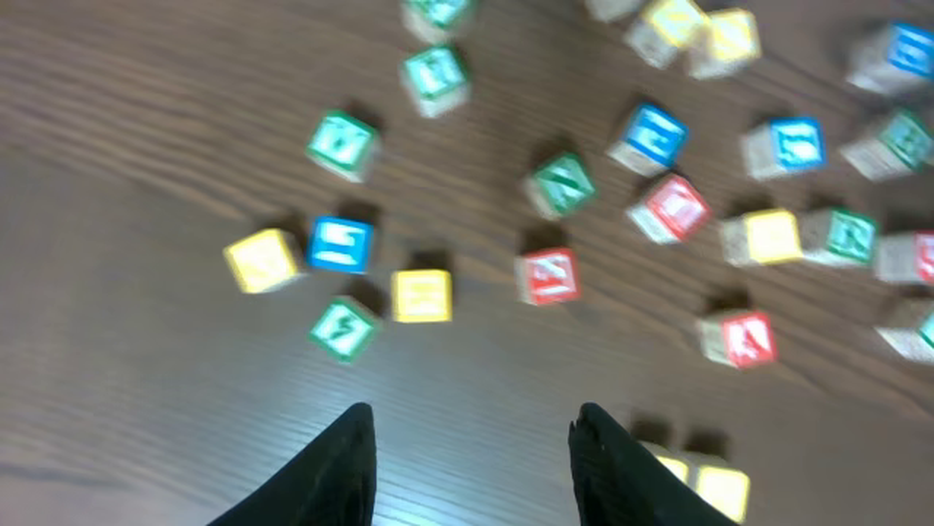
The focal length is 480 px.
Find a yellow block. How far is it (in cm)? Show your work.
Location: (769, 225)
Edges: (768, 211), (777, 262)
Size in the image = sqrt((777 - 768)^2 + (262 - 211)^2) = 52 px
Physical size ≈ 3.3 cm
Depth = focal length * physical size / size in the image = 480 * 3.3 / 52 = 30.5 cm
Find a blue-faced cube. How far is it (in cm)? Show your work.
Location: (342, 235)
Edges: (310, 240), (370, 250)
Size in the image = sqrt((370 - 310)^2 + (250 - 240)^2) = 61 px
Physical size ≈ 3.6 cm
Depth = focal length * physical size / size in the image = 480 * 3.6 / 61 = 28.3 cm
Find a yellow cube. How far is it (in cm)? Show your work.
Location: (419, 285)
Edges: (394, 296), (451, 296)
Size in the image = 451 - 394 = 57 px
Physical size ≈ 3.4 cm
Depth = focal length * physical size / size in the image = 480 * 3.4 / 57 = 28.6 cm
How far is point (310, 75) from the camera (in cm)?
31.5
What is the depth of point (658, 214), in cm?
29.5
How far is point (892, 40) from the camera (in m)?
0.31
